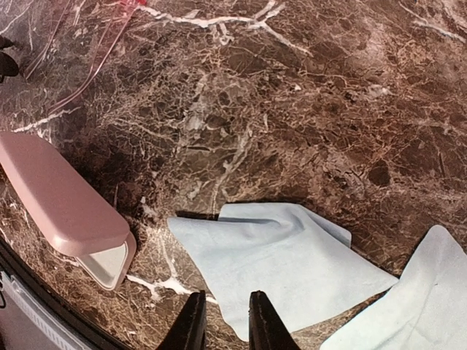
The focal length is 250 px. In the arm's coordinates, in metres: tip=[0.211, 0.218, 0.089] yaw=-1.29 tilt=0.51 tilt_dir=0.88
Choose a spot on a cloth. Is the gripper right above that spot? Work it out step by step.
Cloth: at (279, 249)
Spot straight below the gripper: (262, 247)
Error right in the picture: about 0.013 m
Error up in the picture: about -0.001 m
Picture right, in the arm's axes = (cos(yaw), sin(yaw)) = (cos(-1.29), sin(-1.29)) = (0.277, -0.961)
Picture up, in the arm's axes = (-sin(yaw), cos(yaw)) = (0.961, 0.277)
Move = error right * picture right + error up * picture up = 0.013 * (0.277, -0.961) + (-0.001) * (0.961, 0.277) = (0.003, -0.013) m
Target = tip + move = (0.211, 0.218) + (0.003, -0.013) = (0.214, 0.205) m
Distance to move = sqrt(0.003^2 + (-0.013)^2) = 0.013 m
Lined up (within 0.02 m)? 0.013 < 0.02, so yes
